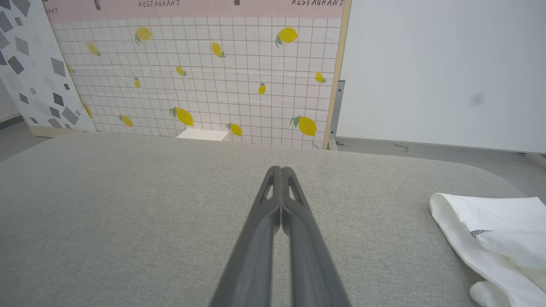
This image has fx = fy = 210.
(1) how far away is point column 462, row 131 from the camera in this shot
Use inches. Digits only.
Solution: 39.7
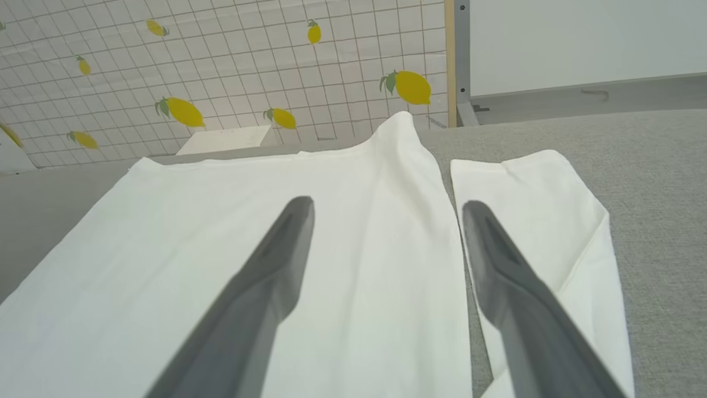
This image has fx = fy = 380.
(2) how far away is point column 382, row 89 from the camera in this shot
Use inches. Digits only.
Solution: 35.1
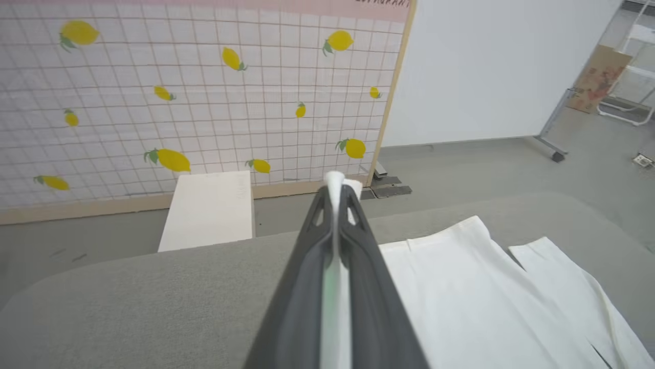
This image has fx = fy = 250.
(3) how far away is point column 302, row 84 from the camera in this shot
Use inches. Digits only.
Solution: 28.2
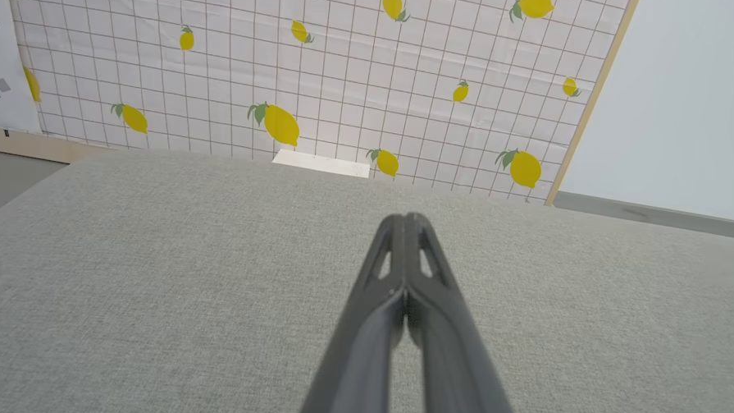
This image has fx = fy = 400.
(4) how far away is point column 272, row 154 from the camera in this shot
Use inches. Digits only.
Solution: 38.2
